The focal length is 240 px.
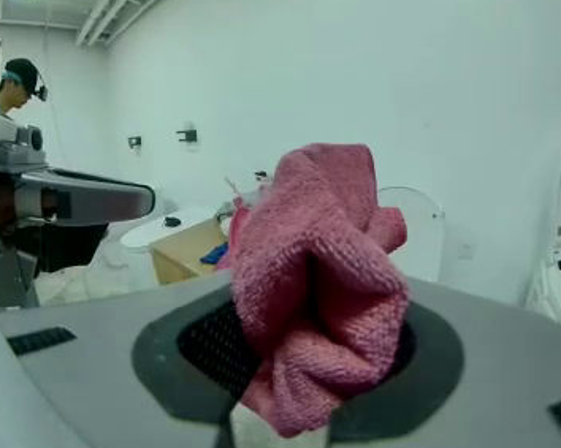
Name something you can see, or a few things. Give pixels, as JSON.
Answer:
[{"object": "cloth", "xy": [317, 280]}]

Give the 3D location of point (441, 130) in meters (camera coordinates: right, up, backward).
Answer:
(0.724, 0.379, -0.878)

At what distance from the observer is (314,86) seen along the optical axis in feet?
3.744

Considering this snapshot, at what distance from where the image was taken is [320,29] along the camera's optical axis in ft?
3.219

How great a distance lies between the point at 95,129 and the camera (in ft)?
9.660

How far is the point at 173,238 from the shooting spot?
1056mm

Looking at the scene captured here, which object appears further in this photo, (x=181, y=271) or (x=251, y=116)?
(x=251, y=116)

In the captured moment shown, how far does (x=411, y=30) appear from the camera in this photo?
2.473 ft

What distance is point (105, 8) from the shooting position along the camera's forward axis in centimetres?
176.9

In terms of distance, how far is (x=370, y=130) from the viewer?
107.0 cm

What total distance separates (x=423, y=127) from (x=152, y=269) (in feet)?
5.517

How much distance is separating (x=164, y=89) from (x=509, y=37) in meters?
2.654

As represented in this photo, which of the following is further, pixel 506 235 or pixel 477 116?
pixel 506 235

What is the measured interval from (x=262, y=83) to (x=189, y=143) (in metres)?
0.959

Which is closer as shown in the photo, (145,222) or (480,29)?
(480,29)

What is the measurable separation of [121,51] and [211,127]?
2342 mm

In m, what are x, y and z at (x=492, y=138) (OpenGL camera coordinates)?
(0.909, 0.305, -0.763)

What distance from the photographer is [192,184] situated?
2.117m
